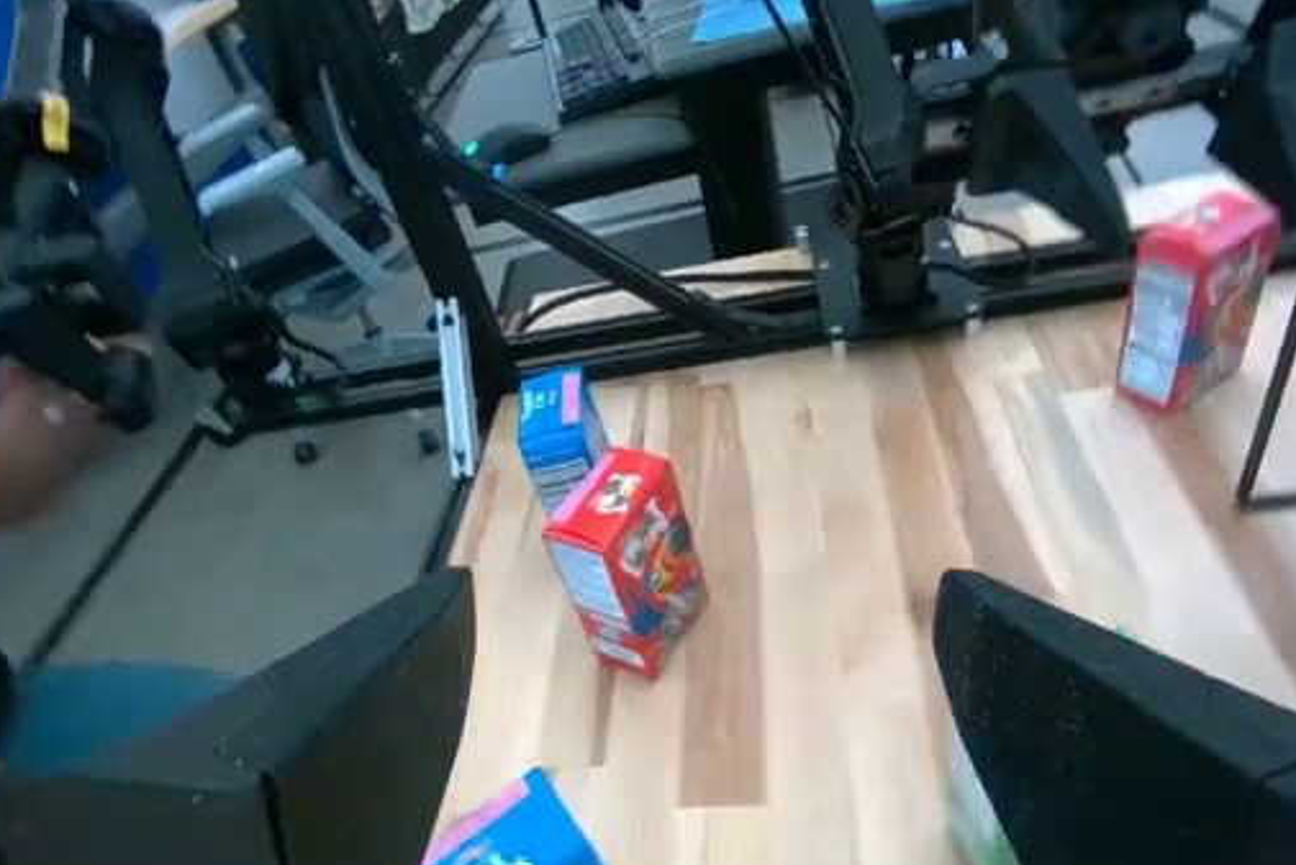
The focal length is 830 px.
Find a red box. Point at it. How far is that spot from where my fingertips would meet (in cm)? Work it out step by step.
Where the fingertips would meet: at (715, 608), depth ≈ 10.9 cm
Red box: at (1207, 250), depth ≈ 48.6 cm
Forward = object depth − fingertip depth = 48.6 − 10.9 = 37.7 cm
Right of the fingertips ≈ 32.7 cm
Down from the fingertips ≈ -14.6 cm
Distance = √(forward² + right² + down²) = √(37.7² + 32.7² + (-14.6)²) = 52.0 cm
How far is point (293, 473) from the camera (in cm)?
231.9
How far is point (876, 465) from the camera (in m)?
0.596
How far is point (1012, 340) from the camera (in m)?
0.661
